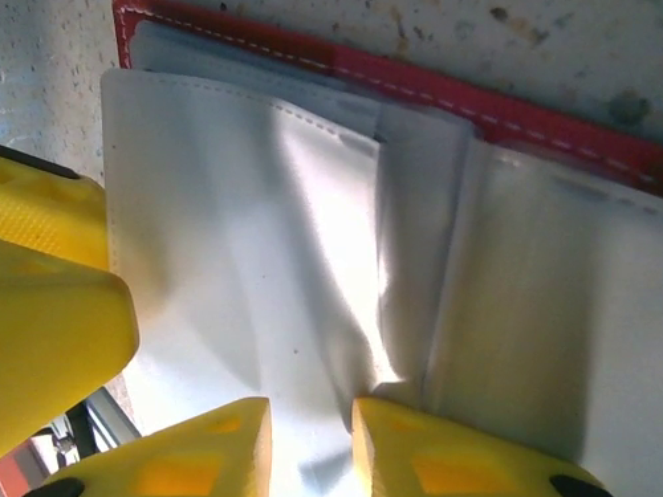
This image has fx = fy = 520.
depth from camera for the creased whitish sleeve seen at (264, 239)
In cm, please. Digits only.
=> 9.1
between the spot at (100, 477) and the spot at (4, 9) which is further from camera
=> spot at (4, 9)
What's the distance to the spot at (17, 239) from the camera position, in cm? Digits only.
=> 9.8
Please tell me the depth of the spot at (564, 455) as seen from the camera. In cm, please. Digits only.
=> 7.0
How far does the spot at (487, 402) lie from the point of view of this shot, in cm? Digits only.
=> 7.5
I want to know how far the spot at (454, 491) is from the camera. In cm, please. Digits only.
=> 7.0
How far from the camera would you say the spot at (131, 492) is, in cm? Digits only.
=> 6.4
